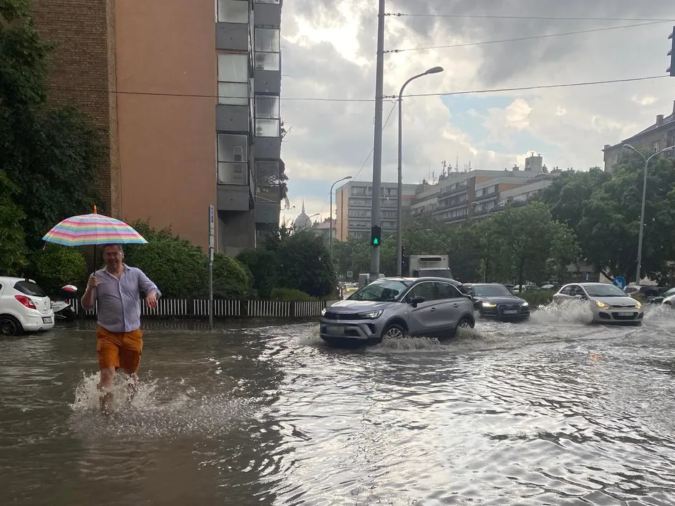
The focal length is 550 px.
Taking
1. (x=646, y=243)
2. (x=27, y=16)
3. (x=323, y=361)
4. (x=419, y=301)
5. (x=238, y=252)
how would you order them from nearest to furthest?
1. (x=323, y=361)
2. (x=419, y=301)
3. (x=27, y=16)
4. (x=238, y=252)
5. (x=646, y=243)

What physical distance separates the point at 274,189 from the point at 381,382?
24.3 metres

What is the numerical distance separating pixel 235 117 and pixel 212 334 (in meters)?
11.1

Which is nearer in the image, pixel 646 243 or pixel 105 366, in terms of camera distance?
pixel 105 366

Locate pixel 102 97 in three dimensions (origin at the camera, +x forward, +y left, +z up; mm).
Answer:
(19782, 8492, 5605)

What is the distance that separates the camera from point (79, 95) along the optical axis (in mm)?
19714

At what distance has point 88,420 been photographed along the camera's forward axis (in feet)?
19.6

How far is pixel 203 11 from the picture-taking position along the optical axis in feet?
72.9

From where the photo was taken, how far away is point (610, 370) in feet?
32.2

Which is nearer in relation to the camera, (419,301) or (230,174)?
(419,301)

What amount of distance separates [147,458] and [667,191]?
141 ft

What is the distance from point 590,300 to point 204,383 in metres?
15.5

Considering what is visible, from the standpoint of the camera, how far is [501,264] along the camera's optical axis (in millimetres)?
38774

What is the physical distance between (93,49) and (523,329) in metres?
17.7

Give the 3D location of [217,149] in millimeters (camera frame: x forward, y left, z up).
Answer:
(23261, 5071, 4400)

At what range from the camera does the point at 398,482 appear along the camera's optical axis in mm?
4500

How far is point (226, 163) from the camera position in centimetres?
2339

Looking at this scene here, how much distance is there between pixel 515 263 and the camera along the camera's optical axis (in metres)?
36.3

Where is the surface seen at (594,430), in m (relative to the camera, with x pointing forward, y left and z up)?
(6.06, -2.83, -1.96)

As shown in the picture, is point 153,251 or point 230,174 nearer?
point 153,251

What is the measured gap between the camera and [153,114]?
72.7ft

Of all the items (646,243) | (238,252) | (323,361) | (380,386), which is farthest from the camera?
(646,243)

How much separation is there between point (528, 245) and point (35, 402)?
3277 cm
